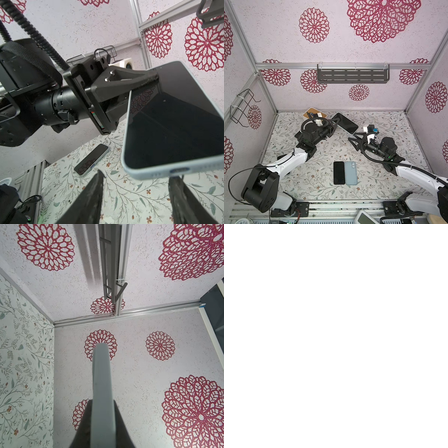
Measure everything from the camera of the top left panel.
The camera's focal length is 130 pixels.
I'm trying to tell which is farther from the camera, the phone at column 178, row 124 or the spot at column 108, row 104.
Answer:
spot at column 108, row 104
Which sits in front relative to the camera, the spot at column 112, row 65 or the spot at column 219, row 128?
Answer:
spot at column 219, row 128
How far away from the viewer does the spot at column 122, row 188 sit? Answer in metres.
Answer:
0.394
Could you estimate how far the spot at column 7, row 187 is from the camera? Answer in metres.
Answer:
0.387
